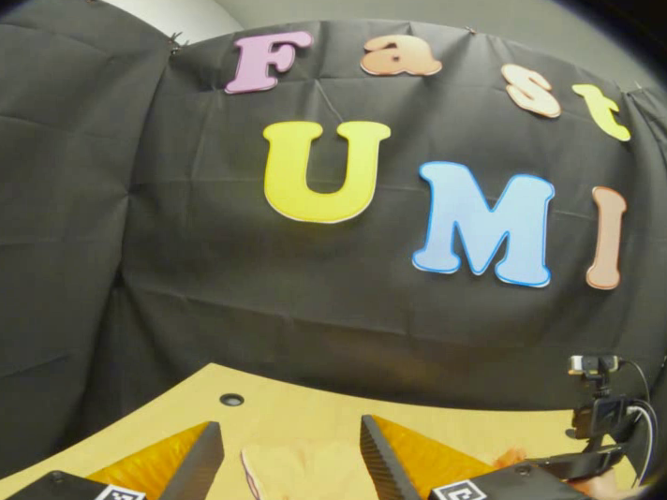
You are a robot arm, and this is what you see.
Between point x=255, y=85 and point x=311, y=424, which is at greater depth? Point x=255, y=85.
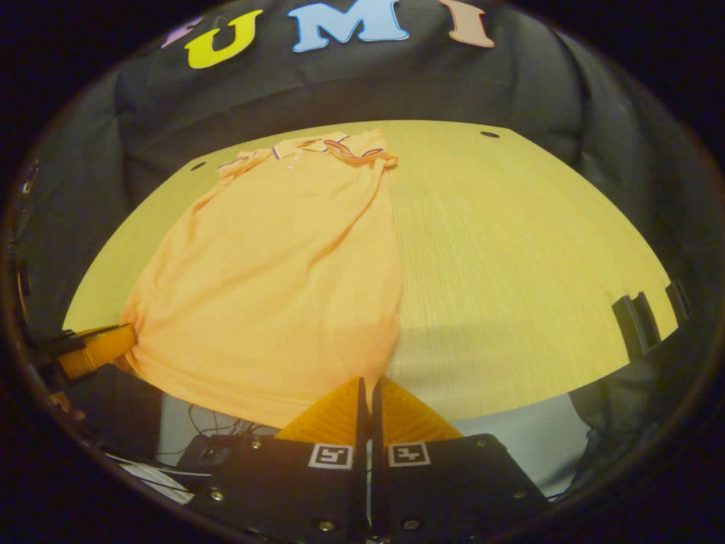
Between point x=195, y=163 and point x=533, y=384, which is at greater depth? Point x=195, y=163.
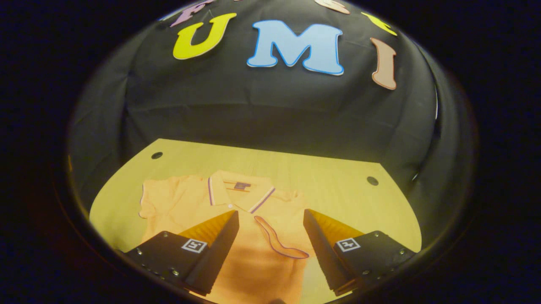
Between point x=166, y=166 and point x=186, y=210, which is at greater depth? Point x=166, y=166.
